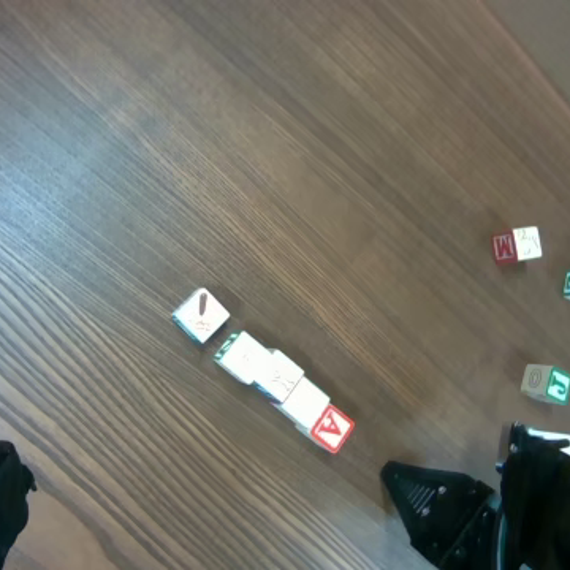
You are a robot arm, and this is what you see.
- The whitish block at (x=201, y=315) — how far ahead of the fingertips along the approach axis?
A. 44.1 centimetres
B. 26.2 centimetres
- B
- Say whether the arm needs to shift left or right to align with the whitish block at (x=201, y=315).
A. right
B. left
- B
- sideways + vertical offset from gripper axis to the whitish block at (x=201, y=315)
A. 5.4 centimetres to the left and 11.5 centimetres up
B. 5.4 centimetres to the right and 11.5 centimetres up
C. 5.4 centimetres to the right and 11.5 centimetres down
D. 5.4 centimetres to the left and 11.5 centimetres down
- D
